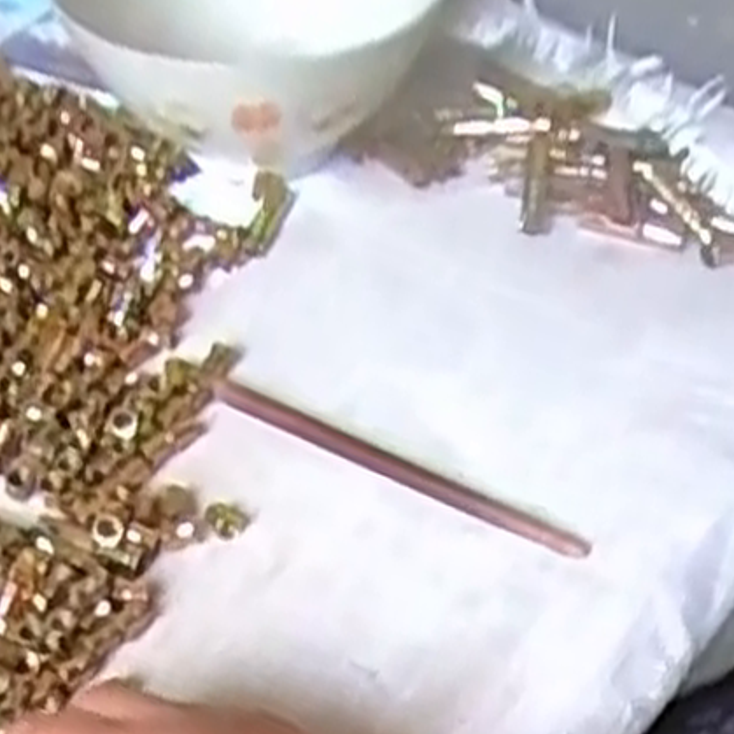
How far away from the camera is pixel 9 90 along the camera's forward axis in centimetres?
61.9

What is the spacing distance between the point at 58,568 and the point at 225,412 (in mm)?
86

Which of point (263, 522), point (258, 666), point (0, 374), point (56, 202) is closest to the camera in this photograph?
point (258, 666)

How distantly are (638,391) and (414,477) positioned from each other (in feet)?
0.276

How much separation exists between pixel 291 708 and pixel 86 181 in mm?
248

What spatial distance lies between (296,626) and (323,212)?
0.199 m

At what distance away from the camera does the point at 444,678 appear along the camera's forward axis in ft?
1.253

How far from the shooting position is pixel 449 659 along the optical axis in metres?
0.390

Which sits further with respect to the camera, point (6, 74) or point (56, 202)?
point (6, 74)

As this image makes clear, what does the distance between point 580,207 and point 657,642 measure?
200 millimetres

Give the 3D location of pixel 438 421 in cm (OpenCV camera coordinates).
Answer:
(2.4, 1.8, 46.3)

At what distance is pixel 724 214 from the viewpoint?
20.56 inches

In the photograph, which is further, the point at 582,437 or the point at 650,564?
the point at 582,437

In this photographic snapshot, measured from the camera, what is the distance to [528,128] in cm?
56.7

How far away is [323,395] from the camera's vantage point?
1.579ft

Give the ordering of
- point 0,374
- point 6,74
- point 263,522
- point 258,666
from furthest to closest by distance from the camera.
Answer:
point 6,74 > point 0,374 > point 263,522 > point 258,666

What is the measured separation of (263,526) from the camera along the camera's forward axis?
0.436 metres

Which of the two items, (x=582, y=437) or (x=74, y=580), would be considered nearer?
(x=74, y=580)

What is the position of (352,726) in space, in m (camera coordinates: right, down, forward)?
(-0.004, 0.098, 0.375)

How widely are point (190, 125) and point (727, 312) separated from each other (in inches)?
8.00

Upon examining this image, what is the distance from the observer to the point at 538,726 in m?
0.367

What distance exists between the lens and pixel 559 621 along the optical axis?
396 millimetres

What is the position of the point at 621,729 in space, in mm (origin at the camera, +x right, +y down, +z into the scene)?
(69, 98, 374)
